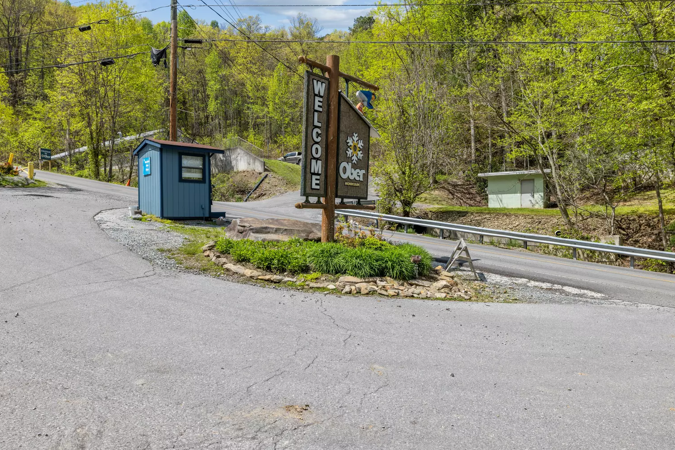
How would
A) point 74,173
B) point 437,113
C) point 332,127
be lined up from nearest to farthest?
point 332,127 → point 437,113 → point 74,173

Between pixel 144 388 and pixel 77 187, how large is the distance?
23.7 metres

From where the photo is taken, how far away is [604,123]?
16.0m

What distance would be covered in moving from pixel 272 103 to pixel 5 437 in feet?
168

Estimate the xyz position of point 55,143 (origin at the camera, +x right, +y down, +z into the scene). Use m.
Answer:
(-27.75, -8.02, 39.37)

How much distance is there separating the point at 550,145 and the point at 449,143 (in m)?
5.90

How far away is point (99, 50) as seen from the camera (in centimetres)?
2961

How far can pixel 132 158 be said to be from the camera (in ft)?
104

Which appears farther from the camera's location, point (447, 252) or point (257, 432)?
point (447, 252)

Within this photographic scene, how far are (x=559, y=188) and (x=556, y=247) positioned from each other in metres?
3.00

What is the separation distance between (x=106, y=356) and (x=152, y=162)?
10681 mm

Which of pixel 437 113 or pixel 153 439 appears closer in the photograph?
pixel 153 439

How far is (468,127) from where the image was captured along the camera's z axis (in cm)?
3176

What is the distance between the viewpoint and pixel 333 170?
30.3 ft

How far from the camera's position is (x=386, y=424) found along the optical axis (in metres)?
3.07

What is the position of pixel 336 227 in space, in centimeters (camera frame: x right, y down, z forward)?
(-2, 5, 1066)

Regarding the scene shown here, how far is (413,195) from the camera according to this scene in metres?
20.2

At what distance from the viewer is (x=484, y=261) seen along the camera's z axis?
37.9 ft

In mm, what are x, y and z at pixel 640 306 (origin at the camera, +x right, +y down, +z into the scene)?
(5713, 1526, 7547)

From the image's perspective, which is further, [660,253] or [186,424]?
[660,253]

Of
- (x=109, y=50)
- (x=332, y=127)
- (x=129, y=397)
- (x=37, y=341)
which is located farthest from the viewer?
(x=109, y=50)

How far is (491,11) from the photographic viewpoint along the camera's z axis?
29.3m

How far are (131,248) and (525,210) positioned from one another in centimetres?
2036
